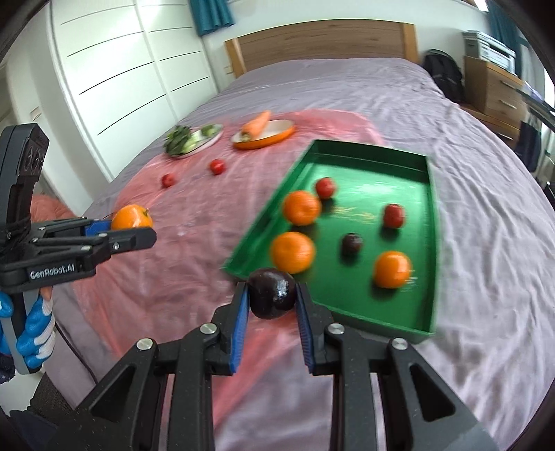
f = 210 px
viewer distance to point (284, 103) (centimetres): 71
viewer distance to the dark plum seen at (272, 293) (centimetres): 11
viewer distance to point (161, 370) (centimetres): 6
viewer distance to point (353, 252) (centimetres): 23
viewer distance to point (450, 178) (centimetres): 27
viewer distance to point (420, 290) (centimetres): 18
